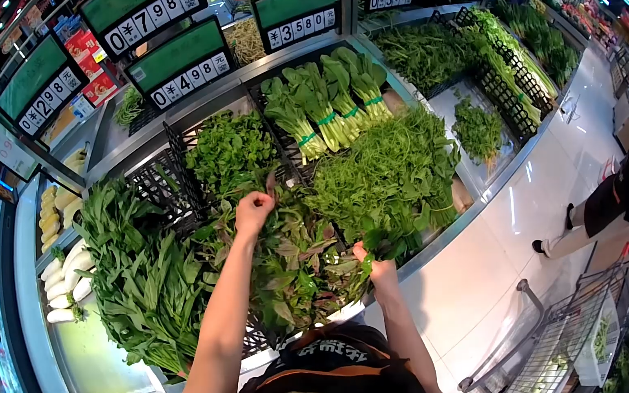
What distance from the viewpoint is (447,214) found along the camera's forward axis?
0.649m

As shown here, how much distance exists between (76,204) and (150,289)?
65.3 cm

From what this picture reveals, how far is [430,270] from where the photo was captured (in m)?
1.254

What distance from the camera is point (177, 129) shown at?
0.706 m

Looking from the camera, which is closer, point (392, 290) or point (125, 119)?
point (392, 290)

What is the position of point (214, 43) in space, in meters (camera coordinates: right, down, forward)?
(-0.266, -0.409, 0.543)

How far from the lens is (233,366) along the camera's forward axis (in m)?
0.303

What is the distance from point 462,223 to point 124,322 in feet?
2.970

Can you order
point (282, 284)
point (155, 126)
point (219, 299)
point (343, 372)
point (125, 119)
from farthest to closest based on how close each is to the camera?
point (125, 119)
point (155, 126)
point (282, 284)
point (219, 299)
point (343, 372)

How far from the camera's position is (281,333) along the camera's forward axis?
1.880 ft

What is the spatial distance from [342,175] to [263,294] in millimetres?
310

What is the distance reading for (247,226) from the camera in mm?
455

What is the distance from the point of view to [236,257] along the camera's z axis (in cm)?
41.5

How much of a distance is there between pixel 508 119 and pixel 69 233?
1915mm

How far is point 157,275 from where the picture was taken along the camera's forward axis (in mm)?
450

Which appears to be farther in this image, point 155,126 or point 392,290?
point 155,126

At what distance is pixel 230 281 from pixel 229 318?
2.59 inches

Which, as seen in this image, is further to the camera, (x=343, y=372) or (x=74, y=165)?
(x=74, y=165)

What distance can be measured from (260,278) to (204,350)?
235 mm

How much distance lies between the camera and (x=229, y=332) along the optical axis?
33.9 cm

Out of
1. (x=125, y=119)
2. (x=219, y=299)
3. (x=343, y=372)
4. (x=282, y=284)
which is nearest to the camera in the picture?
(x=343, y=372)

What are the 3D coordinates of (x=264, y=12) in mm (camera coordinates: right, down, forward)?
(-136, -517, 557)

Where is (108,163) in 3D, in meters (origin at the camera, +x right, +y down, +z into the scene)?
(-0.691, -0.102, 0.626)
